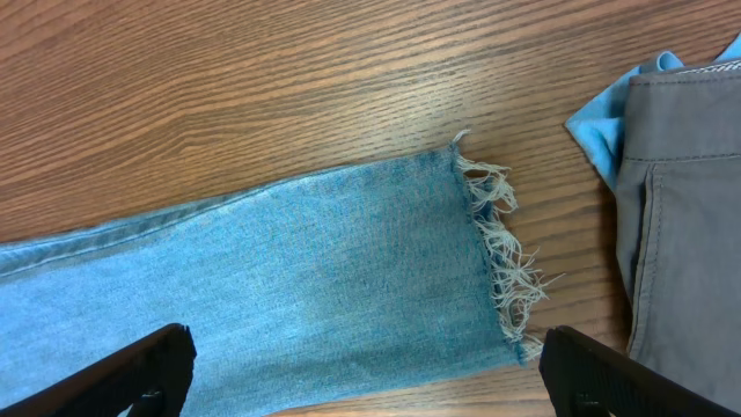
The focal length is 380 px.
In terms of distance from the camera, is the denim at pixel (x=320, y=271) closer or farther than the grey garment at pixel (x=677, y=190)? Farther.
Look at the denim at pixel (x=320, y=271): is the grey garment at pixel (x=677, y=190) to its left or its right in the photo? Right.
